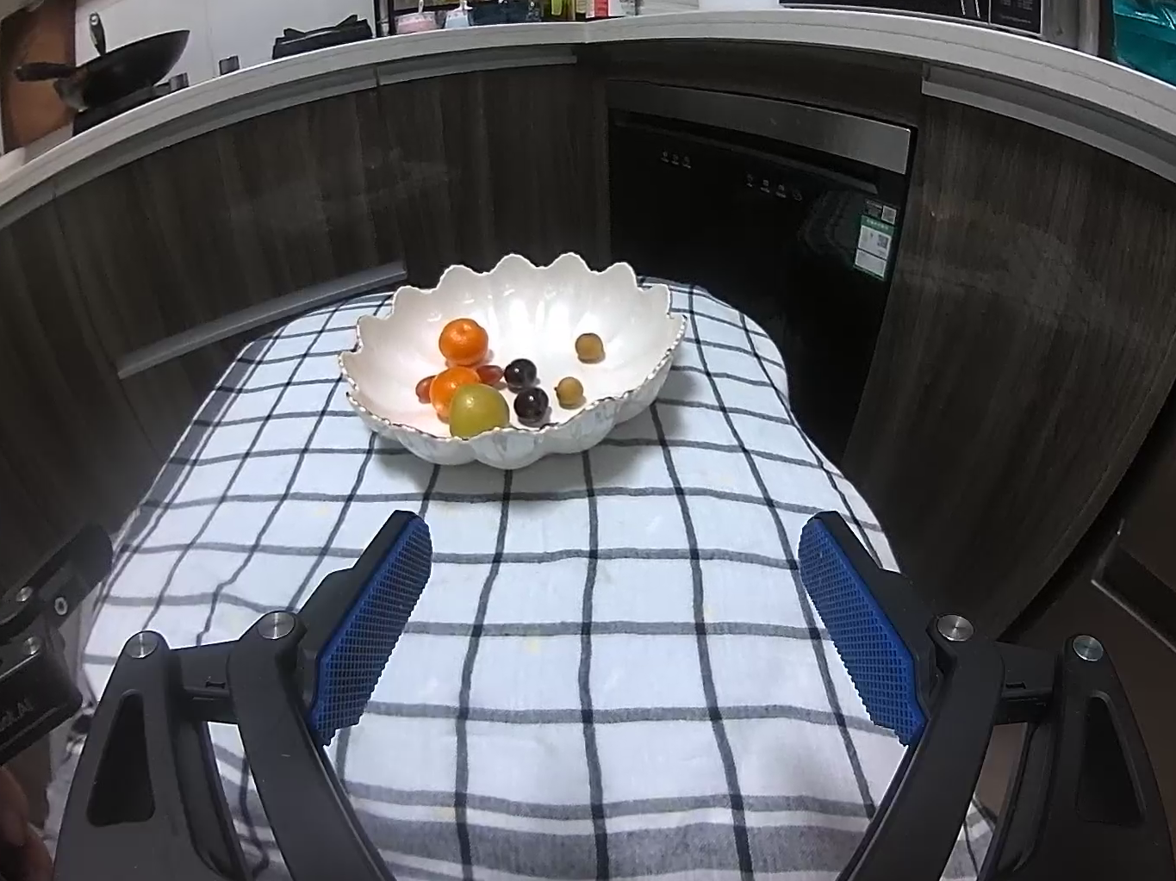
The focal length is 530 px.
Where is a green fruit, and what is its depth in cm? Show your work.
Location: (476, 408)
Edge pixels: (449, 417), (504, 399)
Size in pixels = √((504 − 449)² + (417 − 399)²) = 58 px
Actual size ≈ 4.2 cm
Depth = focal length × actual size / size in pixels = 530 × 4.2 / 58 = 38.4 cm
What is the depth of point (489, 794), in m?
0.18
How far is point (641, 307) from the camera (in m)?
0.48
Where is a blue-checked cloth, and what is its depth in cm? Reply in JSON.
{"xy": [614, 696], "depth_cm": 23.3}
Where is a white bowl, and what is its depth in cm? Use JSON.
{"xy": [532, 311], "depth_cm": 53.5}
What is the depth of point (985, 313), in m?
0.44
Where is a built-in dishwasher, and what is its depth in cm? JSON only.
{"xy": [772, 206], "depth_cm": 65.5}
